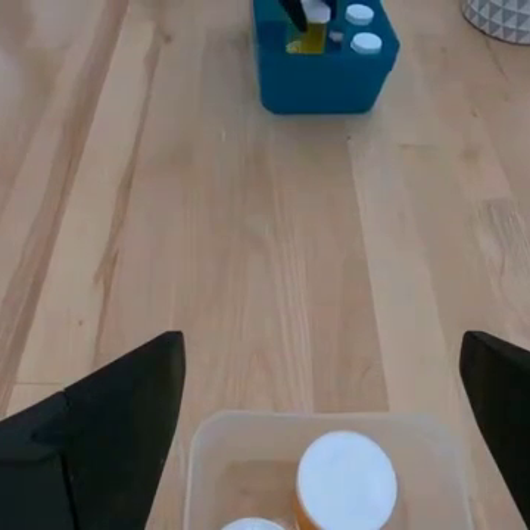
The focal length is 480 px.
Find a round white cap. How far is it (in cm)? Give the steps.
Position in the image: (348, 485)
Endpoints: (298, 480), (395, 480)
Size in pixels = 395 − 298 = 97 px
Physical size ≈ 4.4 cm
Depth = focal length × physical size / size in pixels = 480 × 4.4 / 97 = 21.8 cm
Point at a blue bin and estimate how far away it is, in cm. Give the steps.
Position in the image: (327, 83)
Endpoints: (256, 57), (396, 57)
Size in pixels = 396 − 256 = 140 px
Physical size ≈ 12.1 cm
Depth = focal length × physical size / size in pixels = 480 × 12.1 / 140 = 41.5 cm
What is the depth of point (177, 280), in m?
0.34
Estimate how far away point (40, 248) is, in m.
0.35
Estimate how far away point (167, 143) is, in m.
0.42
